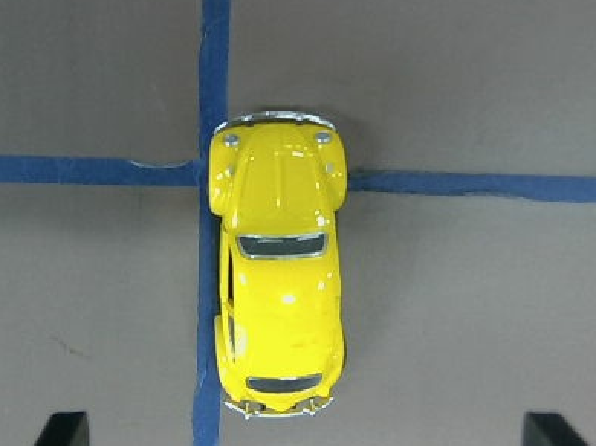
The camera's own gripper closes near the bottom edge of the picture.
In the gripper's camera frame: up or down to point at the yellow beetle car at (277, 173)?
up
What's the depth of the yellow beetle car in this frame? [cm] Digits only.
23
